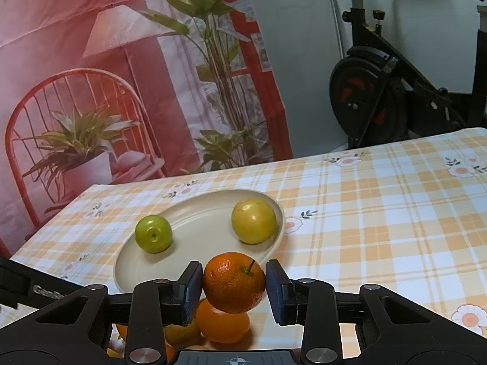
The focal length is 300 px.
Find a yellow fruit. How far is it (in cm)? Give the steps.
Pixel: (253, 218)
Endpoints: (246, 198), (260, 242)
Size in the image = sqrt((260 - 246)**2 + (242 - 198)**2) = 46 px
Real size ~ 4.7 cm
Distance = focal length * real size / size in the image = 300 * 4.7 / 46 = 30.7 cm
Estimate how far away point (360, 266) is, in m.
0.241
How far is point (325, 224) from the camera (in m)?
0.310
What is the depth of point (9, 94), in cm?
56.5
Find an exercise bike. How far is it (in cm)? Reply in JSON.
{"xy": [383, 100], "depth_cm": 111.7}
